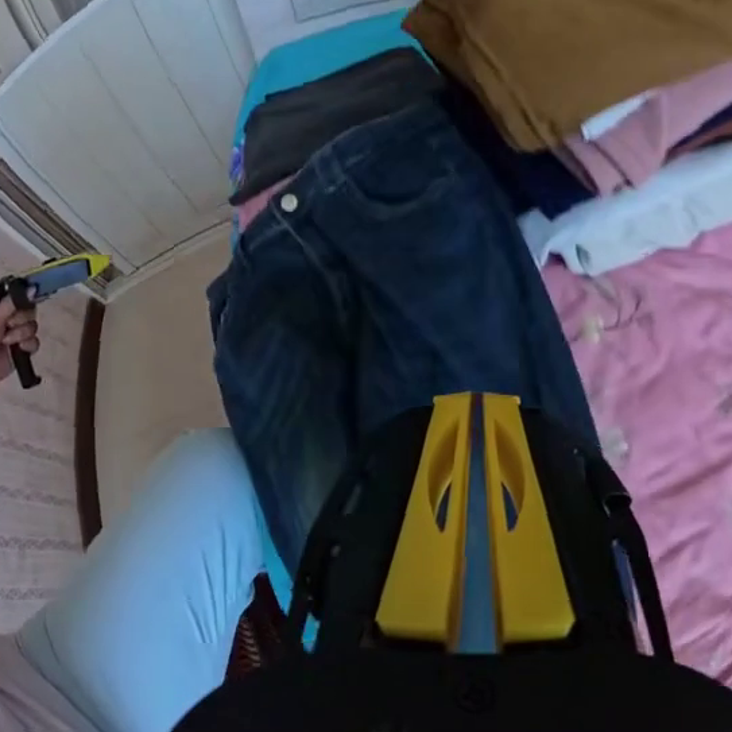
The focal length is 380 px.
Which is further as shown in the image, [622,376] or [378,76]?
[378,76]

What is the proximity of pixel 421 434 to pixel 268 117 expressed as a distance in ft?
1.652

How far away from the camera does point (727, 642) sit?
13.6cm

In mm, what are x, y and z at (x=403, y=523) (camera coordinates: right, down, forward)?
(7, 33, 76)

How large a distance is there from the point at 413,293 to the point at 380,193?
9.4 cm

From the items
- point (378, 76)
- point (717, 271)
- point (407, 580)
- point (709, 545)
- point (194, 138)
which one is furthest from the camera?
point (194, 138)

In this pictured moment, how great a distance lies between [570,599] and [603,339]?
28.6cm

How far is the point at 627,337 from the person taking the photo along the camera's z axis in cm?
27.1

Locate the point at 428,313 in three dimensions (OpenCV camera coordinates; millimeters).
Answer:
(39, -34, 243)

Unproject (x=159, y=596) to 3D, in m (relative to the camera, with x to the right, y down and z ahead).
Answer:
(-0.180, 0.174, 0.258)

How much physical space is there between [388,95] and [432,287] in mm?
291

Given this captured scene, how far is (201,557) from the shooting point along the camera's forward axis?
28.9cm

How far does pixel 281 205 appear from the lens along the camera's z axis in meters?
0.313

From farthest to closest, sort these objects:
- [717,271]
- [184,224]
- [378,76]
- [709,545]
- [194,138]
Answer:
[184,224] → [194,138] → [378,76] → [717,271] → [709,545]

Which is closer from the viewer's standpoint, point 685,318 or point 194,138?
point 685,318

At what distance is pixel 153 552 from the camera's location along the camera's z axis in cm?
28.1

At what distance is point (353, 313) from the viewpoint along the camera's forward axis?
0.922 ft

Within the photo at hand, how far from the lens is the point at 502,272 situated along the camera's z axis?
0.239 metres

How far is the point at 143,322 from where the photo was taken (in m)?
1.262

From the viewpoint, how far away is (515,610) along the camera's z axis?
0.054 meters

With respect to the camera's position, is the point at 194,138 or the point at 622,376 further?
the point at 194,138

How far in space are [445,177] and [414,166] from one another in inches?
1.12

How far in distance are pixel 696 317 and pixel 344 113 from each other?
43.0 cm
